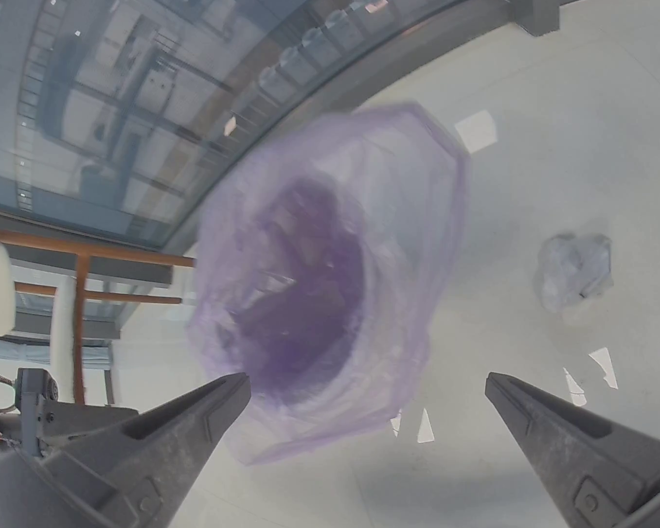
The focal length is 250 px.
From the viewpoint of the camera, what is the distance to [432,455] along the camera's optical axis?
1.099ft

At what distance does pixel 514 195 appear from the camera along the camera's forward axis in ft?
0.995

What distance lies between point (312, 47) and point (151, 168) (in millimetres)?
548

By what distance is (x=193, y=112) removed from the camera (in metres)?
0.516

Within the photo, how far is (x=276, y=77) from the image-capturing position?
493mm

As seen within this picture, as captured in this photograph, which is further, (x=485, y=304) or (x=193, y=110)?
(x=193, y=110)

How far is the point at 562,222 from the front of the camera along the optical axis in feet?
0.846

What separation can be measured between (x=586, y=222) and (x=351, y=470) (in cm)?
60.2

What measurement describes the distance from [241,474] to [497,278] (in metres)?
0.874

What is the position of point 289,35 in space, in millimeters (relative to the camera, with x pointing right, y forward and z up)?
(-101, 400, 462)

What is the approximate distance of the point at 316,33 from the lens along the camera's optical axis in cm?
40.6

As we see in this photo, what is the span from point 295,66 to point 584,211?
625 mm

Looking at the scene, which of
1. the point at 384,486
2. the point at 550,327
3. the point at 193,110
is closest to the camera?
the point at 550,327

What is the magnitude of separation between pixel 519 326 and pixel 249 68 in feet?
2.318

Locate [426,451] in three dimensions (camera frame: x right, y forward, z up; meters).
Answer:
(0.152, 0.341, -0.320)

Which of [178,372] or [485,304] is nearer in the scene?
[485,304]

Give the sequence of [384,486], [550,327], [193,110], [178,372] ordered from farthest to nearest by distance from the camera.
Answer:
[178,372] > [193,110] > [384,486] > [550,327]

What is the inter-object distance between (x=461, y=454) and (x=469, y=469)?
33 millimetres

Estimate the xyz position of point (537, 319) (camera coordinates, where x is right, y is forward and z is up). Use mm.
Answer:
(287, 273, -81)

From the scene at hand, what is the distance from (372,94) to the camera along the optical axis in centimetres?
48.2

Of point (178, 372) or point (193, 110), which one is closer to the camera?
point (193, 110)

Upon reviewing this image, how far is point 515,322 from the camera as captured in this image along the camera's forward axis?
291 millimetres

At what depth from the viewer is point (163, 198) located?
764 millimetres
